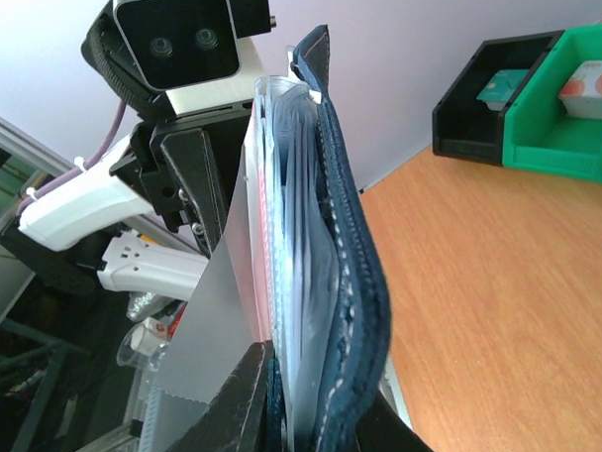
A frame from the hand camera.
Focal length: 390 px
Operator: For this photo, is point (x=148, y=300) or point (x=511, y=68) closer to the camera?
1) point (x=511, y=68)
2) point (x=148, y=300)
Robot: 1
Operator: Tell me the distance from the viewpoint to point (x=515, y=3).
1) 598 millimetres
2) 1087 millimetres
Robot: 1
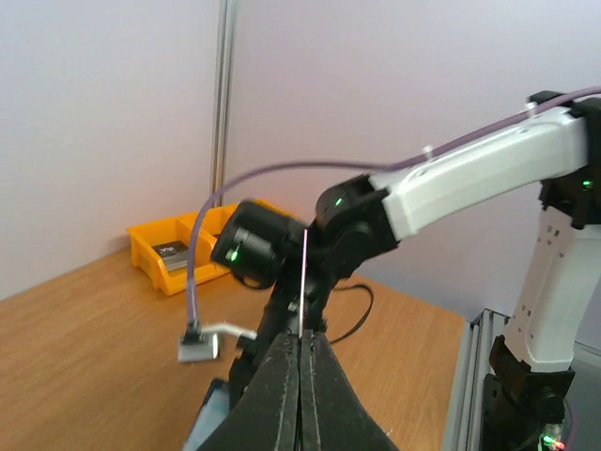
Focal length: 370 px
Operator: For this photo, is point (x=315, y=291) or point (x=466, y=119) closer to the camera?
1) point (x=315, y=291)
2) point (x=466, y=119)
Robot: 1
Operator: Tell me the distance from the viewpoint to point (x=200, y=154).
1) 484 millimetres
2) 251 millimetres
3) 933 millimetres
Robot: 3
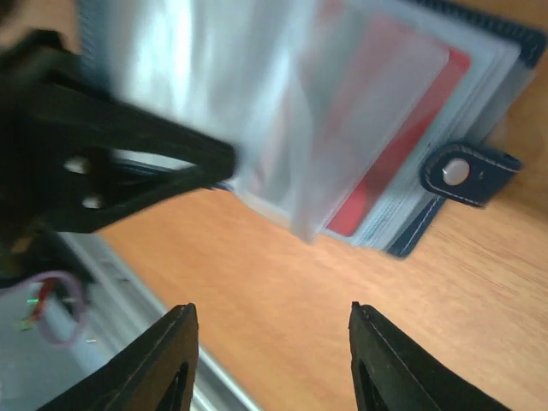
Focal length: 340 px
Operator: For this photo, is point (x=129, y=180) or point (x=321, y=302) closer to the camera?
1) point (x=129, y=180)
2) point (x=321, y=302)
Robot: 1
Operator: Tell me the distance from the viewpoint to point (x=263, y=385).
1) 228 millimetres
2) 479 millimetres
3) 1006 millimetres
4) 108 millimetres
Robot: 1
